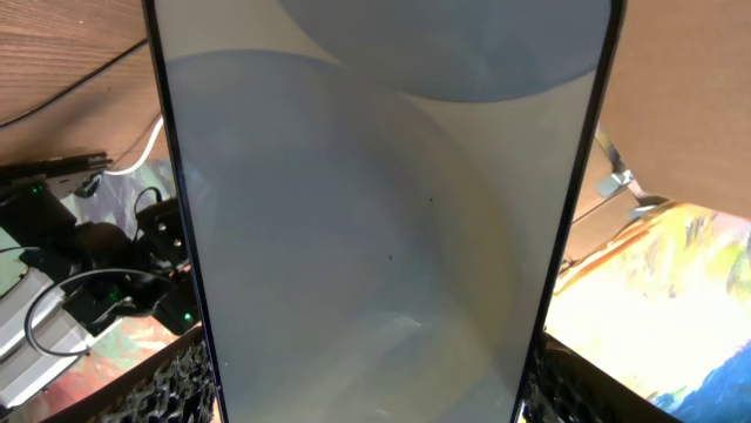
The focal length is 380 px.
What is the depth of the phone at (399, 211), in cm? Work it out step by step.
Actual size ≈ 7.8 cm
Opposite edges: (182, 211), (572, 211)
Apparent size = 572 - 182 = 390 px
Depth = focal length · actual size / apparent size = 380 · 7.8 / 390 = 7.6 cm
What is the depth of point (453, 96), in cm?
6.8
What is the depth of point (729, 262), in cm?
100.1
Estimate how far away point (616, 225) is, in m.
0.988
